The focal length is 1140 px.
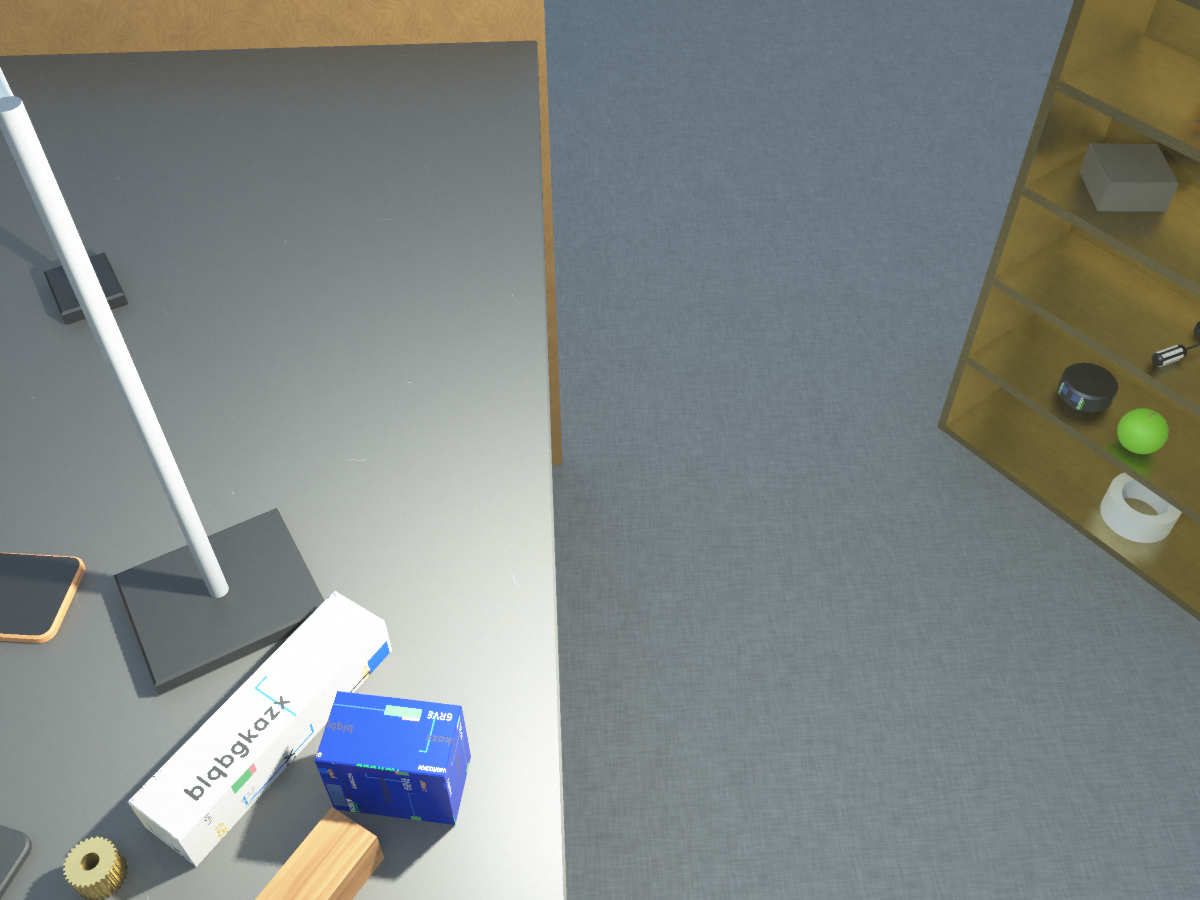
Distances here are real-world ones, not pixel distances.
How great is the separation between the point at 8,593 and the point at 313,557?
0.721ft

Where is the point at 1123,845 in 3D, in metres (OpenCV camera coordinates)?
(0.701, 0.529, 1.523)

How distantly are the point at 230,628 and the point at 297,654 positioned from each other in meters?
0.074

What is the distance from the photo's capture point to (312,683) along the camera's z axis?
2.461 feet

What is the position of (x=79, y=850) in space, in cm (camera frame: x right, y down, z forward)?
(-31.7, 24.4, 69.3)

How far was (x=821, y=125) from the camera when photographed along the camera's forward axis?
2.680m

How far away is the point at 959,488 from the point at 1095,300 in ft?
1.268

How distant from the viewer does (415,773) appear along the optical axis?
0.677 m

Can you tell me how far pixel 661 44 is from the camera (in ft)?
9.621

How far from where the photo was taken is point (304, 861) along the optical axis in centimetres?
67.8

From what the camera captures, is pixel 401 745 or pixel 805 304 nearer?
pixel 401 745

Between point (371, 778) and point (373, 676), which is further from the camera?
point (373, 676)

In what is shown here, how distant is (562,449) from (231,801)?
131.7 cm

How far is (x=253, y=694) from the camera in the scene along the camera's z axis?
2.444ft

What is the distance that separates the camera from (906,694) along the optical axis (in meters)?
1.675

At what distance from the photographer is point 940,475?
1.957 m

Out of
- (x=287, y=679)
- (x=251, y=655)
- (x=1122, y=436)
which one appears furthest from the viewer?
(x=1122, y=436)
